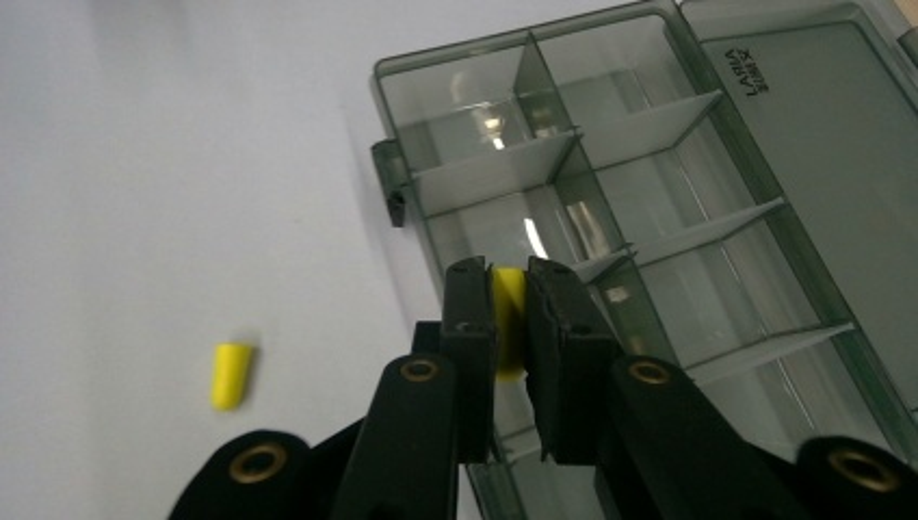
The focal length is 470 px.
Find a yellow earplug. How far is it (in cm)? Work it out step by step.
Location: (234, 354)
Opposite edges: (225, 411), (234, 344)
Size in pixels = sqrt((234 - 225)^2 + (411 - 344)^2) = 68 px
True size ≈ 2.4 cm
Distance from the camera = focal length * true size / size in pixels = 470 * 2.4 / 68 = 16.6 cm
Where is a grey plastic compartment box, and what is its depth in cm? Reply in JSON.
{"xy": [594, 131], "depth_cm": 17.5}
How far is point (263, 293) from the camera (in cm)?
19.1
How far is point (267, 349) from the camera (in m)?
0.185
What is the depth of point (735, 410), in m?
0.187
